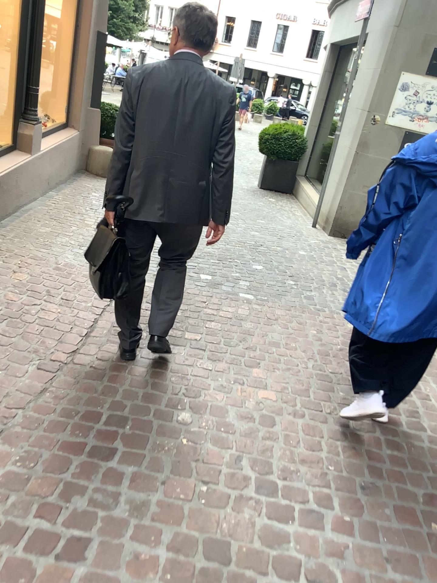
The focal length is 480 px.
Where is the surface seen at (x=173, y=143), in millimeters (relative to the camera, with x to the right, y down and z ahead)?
(-188, -596, 2031)

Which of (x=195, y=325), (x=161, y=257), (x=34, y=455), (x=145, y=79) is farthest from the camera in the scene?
(x=195, y=325)

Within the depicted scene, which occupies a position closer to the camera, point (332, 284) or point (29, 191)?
point (332, 284)

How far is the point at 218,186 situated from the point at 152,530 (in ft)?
4.54

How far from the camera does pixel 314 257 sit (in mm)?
4926

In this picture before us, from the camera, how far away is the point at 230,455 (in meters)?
1.94

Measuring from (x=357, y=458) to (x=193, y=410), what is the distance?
741 millimetres

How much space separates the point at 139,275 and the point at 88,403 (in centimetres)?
60

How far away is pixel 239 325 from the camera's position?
3186 mm

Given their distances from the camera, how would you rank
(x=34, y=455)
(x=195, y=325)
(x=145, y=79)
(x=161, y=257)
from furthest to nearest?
1. (x=195, y=325)
2. (x=161, y=257)
3. (x=145, y=79)
4. (x=34, y=455)

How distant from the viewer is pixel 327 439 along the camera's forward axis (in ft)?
7.08

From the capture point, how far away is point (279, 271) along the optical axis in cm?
435

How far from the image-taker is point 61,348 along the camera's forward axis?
8.18 feet

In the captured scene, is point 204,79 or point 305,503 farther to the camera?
point 204,79

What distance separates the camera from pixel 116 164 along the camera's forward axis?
2.10m

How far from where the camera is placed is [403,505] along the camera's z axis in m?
1.85

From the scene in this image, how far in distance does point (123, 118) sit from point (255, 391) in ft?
4.71

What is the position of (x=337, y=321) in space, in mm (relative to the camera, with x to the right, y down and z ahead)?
(881, 266, 3568)

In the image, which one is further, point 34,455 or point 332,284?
point 332,284

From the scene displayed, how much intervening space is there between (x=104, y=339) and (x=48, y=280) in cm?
80

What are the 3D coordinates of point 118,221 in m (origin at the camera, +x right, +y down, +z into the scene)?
(-0.46, -0.30, 2.22)

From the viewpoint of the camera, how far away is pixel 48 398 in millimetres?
2092

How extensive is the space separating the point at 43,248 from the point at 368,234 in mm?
2619
